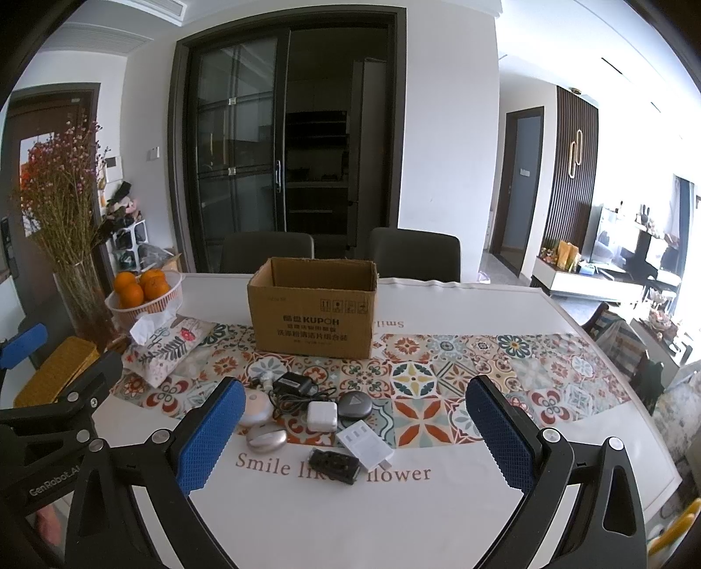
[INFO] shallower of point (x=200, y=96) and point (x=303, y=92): point (x=200, y=96)
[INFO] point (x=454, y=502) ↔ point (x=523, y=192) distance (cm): 381.0
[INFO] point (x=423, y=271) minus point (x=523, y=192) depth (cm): -189.2
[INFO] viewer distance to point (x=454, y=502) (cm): 27.0
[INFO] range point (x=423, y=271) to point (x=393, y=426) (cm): 72.6
